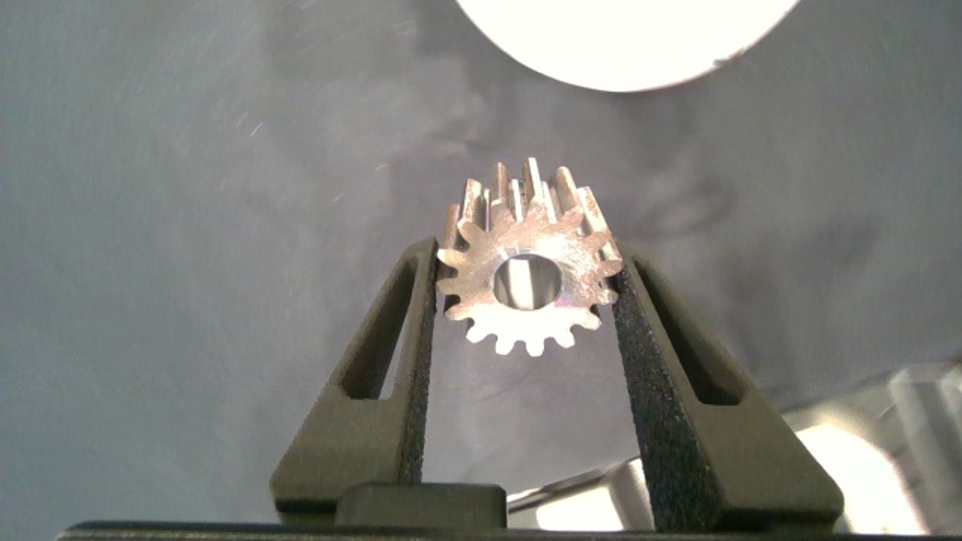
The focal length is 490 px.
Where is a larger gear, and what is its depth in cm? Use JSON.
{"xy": [529, 256], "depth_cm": 11.2}
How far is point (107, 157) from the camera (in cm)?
20.9
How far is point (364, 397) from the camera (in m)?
0.084
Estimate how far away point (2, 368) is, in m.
0.266
